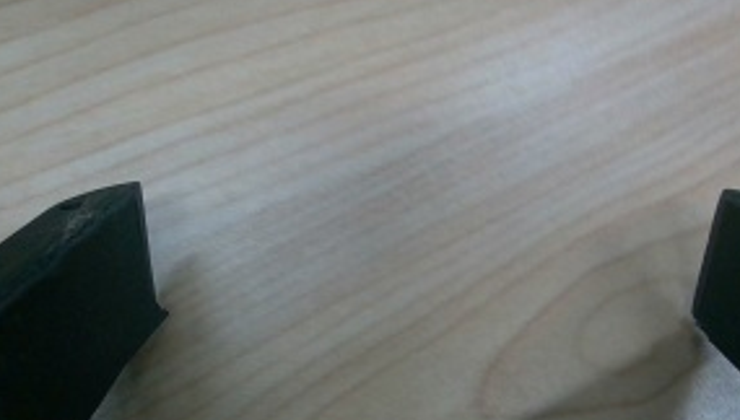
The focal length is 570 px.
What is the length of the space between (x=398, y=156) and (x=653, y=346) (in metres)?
0.058

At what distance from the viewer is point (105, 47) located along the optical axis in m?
0.120

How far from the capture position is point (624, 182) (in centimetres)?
11.3

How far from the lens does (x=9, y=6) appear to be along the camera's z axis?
12.4 cm

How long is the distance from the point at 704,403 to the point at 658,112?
5.8 cm

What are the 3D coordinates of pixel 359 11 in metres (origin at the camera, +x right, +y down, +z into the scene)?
(-0.002, -0.045, 0.126)

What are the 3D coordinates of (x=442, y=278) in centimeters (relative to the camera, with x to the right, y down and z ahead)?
(1.3, 1.3, 10.4)

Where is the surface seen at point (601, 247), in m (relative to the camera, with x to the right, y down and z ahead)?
(0.044, 0.007, 0.108)

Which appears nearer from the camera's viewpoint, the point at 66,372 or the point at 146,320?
the point at 66,372

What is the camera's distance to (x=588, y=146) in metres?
0.115

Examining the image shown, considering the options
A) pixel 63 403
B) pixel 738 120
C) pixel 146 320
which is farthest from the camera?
pixel 738 120

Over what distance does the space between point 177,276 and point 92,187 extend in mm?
25

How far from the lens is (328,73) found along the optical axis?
11.9 centimetres

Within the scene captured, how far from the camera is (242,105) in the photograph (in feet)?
0.379

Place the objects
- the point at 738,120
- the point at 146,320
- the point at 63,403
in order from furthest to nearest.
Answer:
the point at 738,120 → the point at 146,320 → the point at 63,403

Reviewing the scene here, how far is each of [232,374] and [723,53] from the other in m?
0.124

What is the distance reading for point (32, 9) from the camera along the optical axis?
0.124m

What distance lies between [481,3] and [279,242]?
0.072m

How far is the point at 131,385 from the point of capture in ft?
0.313

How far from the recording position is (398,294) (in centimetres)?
10.3

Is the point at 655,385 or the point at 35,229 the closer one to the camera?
the point at 35,229

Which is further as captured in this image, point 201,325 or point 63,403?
point 201,325
